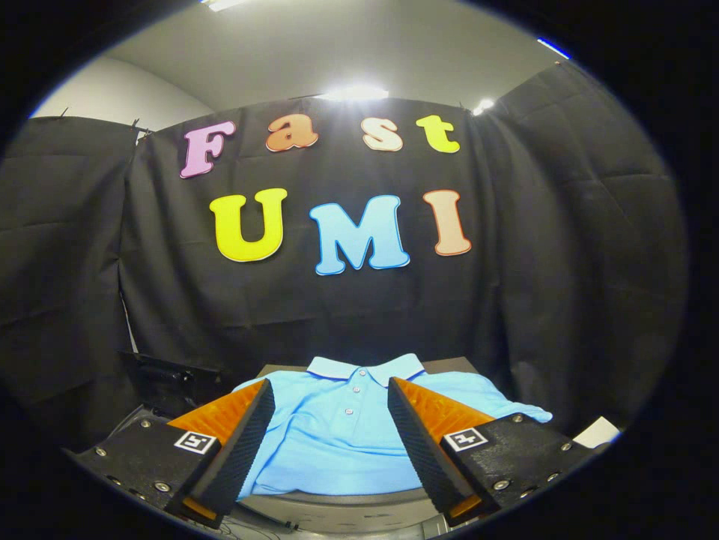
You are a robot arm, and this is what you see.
<question>Find the depth of the blue polo shirt at (336, 442). A rough figure will do. Tell me briefly.</question>
<answer>20cm.</answer>
<question>Estimate depth: point (196, 283). A rough figure will do. Tell me briefly.</question>
<answer>Its depth is about 80cm.</answer>
<question>For the log: distance between the blue polo shirt at (336, 442) and point (204, 409)? A rough figure will do. Tell me briefly.</question>
<answer>About 18cm apart.</answer>
<question>Tell me the distance from the camera to point (150, 227). A rough figure will do. Tell me briefly.</question>
<answer>About 74cm from the camera.</answer>
<question>Depth estimate for point (177, 345), please. A rough figure will do. Tell me briefly.</question>
<answer>Somewhere near 76cm.</answer>
<question>what is distance of point (541, 337) to the camera
A rough figure will do. Tell me briefly.</question>
<answer>Close to 66cm.</answer>
<question>How far does point (204, 409) lie from the point of view of this shot? A rough figure will do. Tell me briefly.</question>
<answer>About 8cm from the camera.</answer>
<question>What's farther from the viewpoint: point (291, 427) or point (530, 311)? Tell me briefly.</question>
<answer>I think point (530, 311).</answer>
